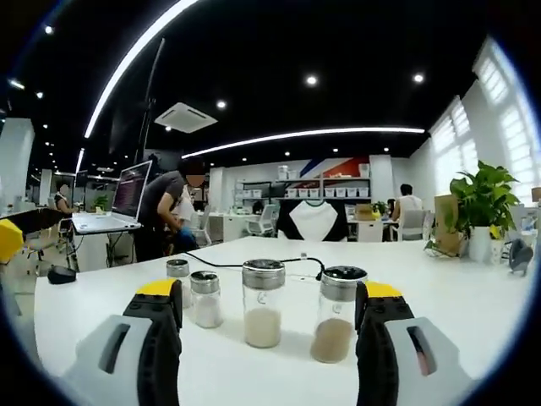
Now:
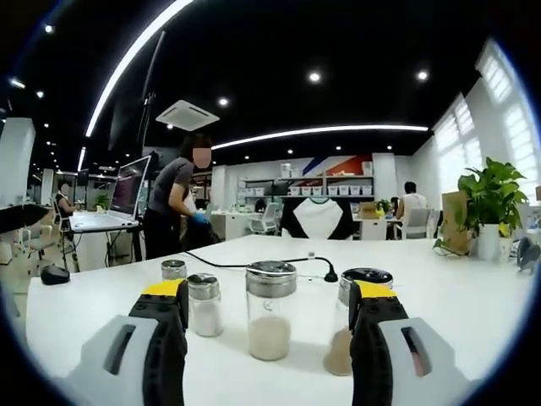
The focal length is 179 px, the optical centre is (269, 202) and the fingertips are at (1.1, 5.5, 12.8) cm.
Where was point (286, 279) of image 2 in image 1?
[276, 273]
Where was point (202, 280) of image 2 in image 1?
[204, 276]
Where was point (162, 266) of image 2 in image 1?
[167, 265]
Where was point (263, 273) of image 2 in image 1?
[257, 270]
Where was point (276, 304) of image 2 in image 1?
[269, 298]
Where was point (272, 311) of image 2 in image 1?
[265, 304]
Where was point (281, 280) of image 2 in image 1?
[271, 274]
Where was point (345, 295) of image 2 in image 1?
[327, 289]
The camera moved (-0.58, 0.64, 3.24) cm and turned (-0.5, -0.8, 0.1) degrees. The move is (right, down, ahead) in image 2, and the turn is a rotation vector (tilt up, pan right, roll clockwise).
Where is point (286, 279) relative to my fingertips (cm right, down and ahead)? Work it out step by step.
Match in image 1: (276, 273)
Lens distortion: small
Corrected for the turn = (276, 273) rotated by (0.5, 0.8, -0.1) degrees = (279, 271)
Shift in y = 271 - 279 = -8 px, too small to triangulate
Estimated depth: about 15.7 cm
Right of the camera: about 1.6 cm
Down from the camera: about 7.3 cm
Offset = (right, down, depth) - fingertips = (1.6, 7.3, 15.7) - (1.1, 5.5, 12.8) = (0.5, 1.8, 2.9) cm
Between the fingers? no
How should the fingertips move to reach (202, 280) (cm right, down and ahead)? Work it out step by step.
Match in image 1: (204, 276)
Lens distortion: too large to triangulate
Estimated depth: about 20.4 cm
Right of the camera: about -8.6 cm
Down from the camera: about 10.1 cm
Offset = (right, down, depth) - fingertips = (-8.6, 10.1, 20.4) - (1.1, 5.5, 12.8) = (-9.7, 4.6, 7.6) cm
Between the fingers? no
